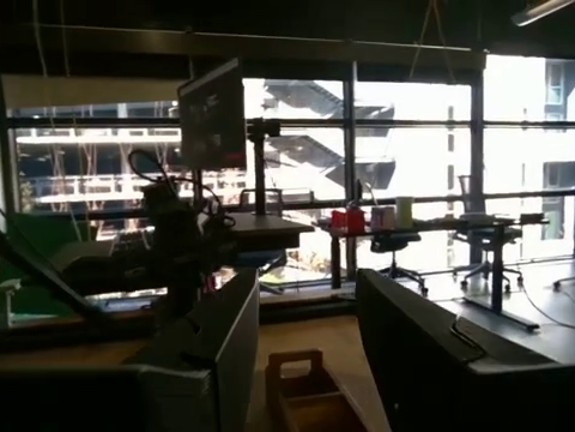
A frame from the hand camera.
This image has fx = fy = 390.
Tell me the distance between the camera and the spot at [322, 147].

roughly 3.63 meters

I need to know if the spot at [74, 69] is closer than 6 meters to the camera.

yep

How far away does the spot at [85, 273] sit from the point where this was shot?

roughly 1.00 meters

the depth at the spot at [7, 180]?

roughly 2.96 meters

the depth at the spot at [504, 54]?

roughly 3.92 meters

